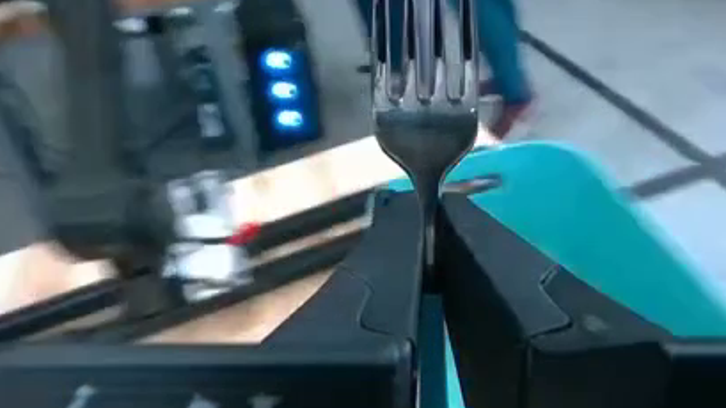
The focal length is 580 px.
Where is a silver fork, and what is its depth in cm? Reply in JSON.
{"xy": [426, 86], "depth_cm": 11.5}
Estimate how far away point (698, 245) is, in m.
1.62
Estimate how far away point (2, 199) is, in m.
2.12
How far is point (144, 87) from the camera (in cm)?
233.6
